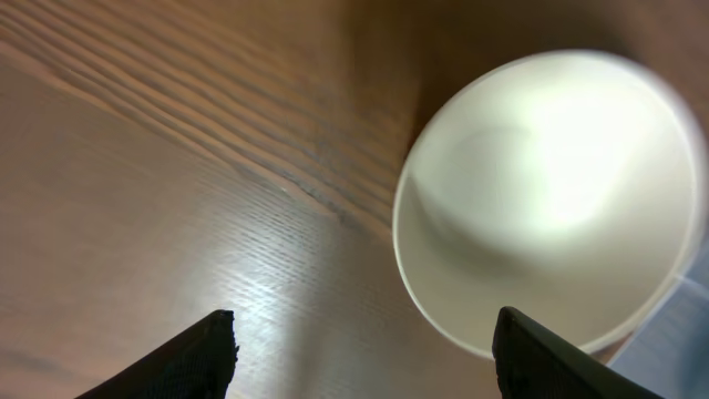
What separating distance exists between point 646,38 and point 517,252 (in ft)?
0.548

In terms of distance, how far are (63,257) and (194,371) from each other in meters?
0.228

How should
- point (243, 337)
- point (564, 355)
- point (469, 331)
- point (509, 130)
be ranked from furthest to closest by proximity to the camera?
1. point (243, 337)
2. point (509, 130)
3. point (469, 331)
4. point (564, 355)

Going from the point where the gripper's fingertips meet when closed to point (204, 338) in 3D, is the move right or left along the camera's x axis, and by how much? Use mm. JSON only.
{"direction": "left", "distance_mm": 32}

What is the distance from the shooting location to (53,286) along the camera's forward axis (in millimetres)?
240

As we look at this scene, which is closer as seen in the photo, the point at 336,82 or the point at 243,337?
the point at 336,82

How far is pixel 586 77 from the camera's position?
18.7 centimetres

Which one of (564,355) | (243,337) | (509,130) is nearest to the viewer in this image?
(564,355)

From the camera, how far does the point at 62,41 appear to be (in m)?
0.207

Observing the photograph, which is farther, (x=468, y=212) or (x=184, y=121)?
(x=468, y=212)

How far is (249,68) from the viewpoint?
22.0 cm

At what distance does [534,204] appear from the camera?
0.841 ft

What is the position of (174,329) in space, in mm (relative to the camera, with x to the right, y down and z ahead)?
(-129, 92, 255)

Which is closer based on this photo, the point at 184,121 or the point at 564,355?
the point at 564,355

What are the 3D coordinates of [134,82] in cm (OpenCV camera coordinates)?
(-13.4, -7.1, 21.6)

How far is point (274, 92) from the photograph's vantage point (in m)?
0.225

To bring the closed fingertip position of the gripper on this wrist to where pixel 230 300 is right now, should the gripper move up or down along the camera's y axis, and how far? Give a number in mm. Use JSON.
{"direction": "down", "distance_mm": 37}

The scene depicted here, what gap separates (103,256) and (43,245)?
37 millimetres

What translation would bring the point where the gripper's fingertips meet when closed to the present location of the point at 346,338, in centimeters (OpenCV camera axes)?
(-0.6, 7.0, 17.4)

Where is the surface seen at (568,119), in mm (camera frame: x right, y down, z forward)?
(135, -52, 226)

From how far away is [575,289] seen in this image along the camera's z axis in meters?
0.244

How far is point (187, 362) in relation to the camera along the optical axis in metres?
0.071

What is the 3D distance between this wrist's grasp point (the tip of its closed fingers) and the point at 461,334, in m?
0.141

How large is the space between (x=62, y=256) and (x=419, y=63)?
266mm

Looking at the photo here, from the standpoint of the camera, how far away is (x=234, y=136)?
0.750ft

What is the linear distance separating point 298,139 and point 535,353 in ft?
0.621

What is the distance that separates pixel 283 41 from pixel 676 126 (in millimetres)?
222
